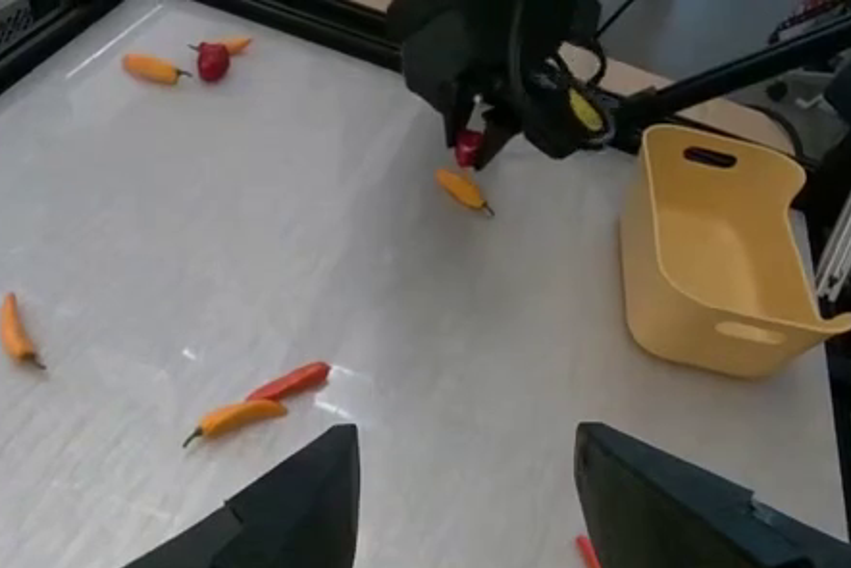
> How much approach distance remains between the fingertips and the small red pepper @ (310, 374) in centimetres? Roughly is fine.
28 cm
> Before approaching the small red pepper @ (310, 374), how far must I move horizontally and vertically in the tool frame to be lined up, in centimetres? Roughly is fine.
7 cm left, 10 cm down
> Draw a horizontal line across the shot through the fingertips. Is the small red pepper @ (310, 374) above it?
yes
